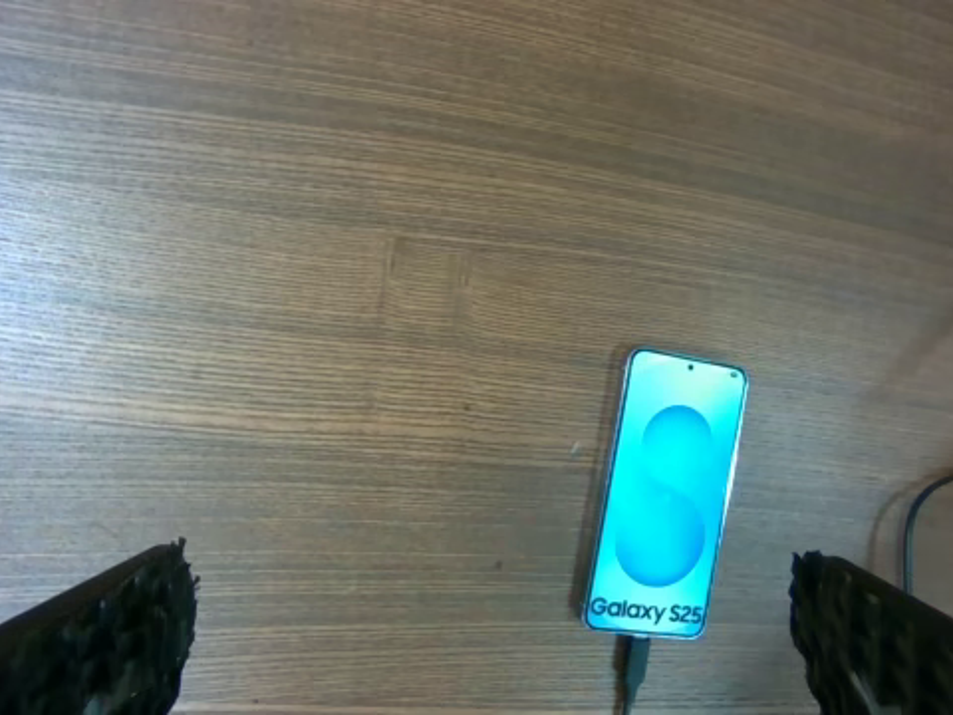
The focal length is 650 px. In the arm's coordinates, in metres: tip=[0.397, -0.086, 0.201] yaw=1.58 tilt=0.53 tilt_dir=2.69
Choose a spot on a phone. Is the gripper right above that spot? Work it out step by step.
Phone: at (674, 449)
Spot straight below the gripper: (387, 436)
Offset right in the image ≈ 0.147 m
Offset up in the image ≈ -0.009 m
Image right, in the arm's axes = (cos(yaw), sin(yaw)) = (cos(1.58), sin(1.58)) = (-0.009, 1.000)
Image up, in the arm's axes = (-sin(yaw), cos(yaw)) = (-1.000, -0.009)
Move = offset right × image right + offset up × image up = 0.147 × (-0.009, 1.000) + (-0.009) × (-1.000, -0.009) = (0.008, 0.147) m
Target = tip + move = (0.397, -0.086) + (0.008, 0.147) = (0.405, 0.061) m
Distance to move = √(0.008² + 0.147²) = 0.147 m
Lined up (within 0.02 m)? 0.147 ≥ 0.02, so no
